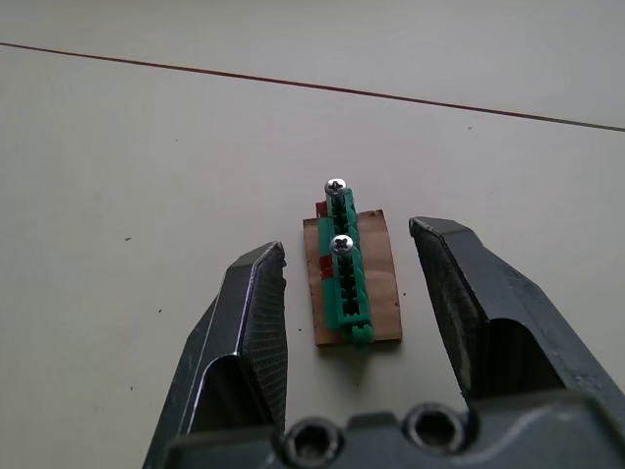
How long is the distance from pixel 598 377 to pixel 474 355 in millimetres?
17

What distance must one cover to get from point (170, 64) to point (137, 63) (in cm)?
2.1

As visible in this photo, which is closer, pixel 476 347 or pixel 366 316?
pixel 476 347

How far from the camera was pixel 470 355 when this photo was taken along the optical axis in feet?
0.221

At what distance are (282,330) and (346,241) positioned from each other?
35mm

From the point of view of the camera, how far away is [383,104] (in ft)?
0.545

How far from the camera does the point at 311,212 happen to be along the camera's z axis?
0.143 metres

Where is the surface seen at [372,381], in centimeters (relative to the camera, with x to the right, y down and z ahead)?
(1.8, 4.3, 11.5)

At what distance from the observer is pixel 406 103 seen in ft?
0.541

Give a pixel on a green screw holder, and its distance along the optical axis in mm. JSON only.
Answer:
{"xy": [342, 273], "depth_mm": 115}

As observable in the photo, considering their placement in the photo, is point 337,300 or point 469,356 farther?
point 337,300

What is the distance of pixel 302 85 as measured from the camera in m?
0.177

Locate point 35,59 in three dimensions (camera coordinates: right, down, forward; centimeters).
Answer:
(-15.9, -10.0, 21.8)

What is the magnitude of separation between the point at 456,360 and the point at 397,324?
1.62 inches

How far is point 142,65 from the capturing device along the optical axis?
20.1 centimetres

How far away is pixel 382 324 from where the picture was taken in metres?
0.116

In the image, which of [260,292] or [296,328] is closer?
[260,292]

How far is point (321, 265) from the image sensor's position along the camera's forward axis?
12.4 cm
